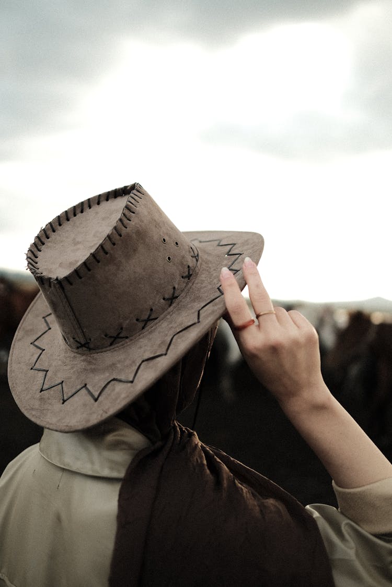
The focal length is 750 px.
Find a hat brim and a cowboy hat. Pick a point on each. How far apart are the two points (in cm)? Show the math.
Hat brim: pixel (128, 361), depth ≈ 85.2 cm
Cowboy hat: pixel (116, 306), depth ≈ 86.3 cm
Offset across the image ≈ 6.4 cm
Depth offset = 86.3 - 85.2 = 1.1 cm
Distance = sqrt(offset across the image^2 + depth offset^2) = sqrt(6.4^2 + 1.1^2) = 6.5 cm
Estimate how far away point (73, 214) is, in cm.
97.2
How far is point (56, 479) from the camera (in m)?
0.868
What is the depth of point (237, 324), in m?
0.824
